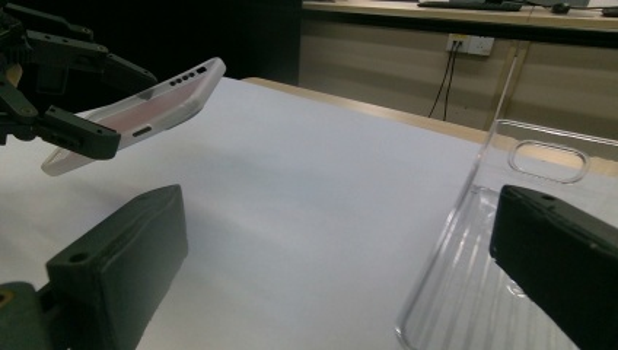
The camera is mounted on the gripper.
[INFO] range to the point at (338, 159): 0.37 metres
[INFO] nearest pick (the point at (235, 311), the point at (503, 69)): the point at (235, 311)
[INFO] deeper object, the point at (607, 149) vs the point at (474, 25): the point at (474, 25)
